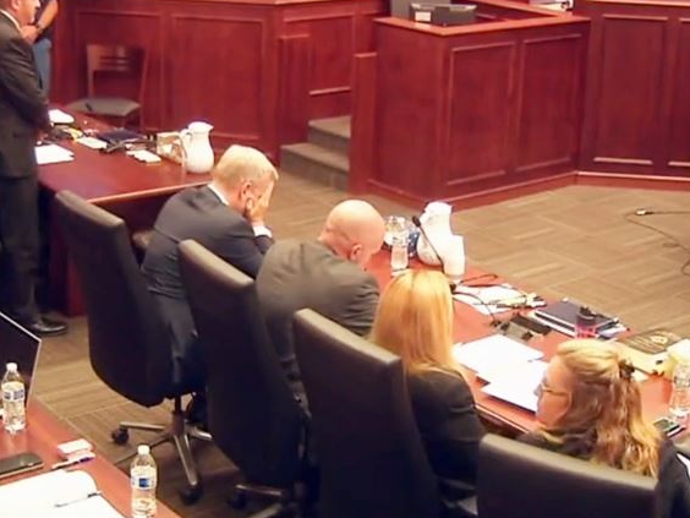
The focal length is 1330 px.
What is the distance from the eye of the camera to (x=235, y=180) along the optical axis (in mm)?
4826

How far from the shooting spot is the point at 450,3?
9552mm

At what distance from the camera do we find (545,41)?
8482 mm

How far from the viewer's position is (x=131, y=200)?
6.03m

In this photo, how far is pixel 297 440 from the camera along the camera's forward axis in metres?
4.24

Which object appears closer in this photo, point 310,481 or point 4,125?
point 310,481

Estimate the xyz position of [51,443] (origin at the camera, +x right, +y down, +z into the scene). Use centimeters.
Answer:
(-81, 51, 372)

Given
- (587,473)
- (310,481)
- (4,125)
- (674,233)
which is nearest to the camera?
(587,473)

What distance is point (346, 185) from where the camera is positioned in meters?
8.60

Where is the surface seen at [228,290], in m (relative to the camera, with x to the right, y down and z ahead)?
(-0.35, 0.10, 4.02)

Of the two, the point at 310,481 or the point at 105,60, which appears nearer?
the point at 310,481

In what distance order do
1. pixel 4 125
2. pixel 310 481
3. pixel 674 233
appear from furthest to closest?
pixel 674 233 > pixel 4 125 > pixel 310 481

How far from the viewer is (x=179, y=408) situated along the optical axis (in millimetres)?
5047

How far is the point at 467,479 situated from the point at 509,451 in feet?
2.38

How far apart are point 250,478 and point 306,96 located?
5.30m

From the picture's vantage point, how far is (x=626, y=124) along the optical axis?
8.81m

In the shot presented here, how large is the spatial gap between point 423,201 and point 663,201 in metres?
1.67

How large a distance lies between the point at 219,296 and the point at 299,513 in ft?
3.09

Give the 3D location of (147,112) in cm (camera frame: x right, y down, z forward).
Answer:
(-140, -104, 941)

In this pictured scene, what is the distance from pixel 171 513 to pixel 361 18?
21.9 feet

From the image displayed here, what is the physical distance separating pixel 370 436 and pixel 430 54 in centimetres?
468

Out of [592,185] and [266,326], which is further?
[592,185]

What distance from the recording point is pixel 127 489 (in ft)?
11.6
